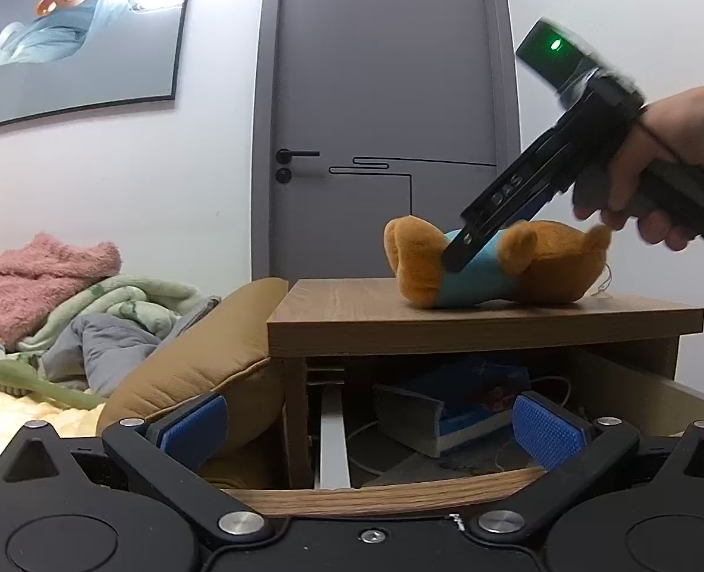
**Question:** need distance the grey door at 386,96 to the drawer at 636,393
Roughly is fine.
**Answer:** About 1.3 m

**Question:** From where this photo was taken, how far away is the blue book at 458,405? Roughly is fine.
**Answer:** About 0.4 m

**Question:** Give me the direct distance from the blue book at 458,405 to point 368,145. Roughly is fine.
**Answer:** About 1.2 m

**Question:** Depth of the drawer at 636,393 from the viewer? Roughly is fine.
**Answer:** About 0.4 m

